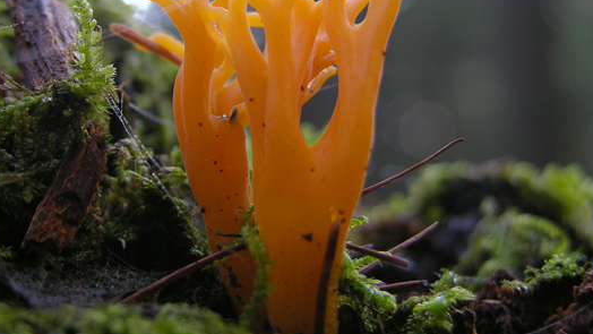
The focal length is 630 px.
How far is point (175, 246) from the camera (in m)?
0.095
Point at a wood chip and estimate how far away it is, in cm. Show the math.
Pixel: (69, 194)
Opposite edges: (42, 243), (103, 130)
Apparent size = √((103 − 42)² + (243 − 130)²) = 128 px
Physical size ≈ 1.7 cm
Distance from the camera = focal length × physical size / apparent size = 630 × 1.7 / 128 = 8.4 cm
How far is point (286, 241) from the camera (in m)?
0.078
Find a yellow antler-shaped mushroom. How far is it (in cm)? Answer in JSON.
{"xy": [273, 116], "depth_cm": 7.9}
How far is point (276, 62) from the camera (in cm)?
8.1
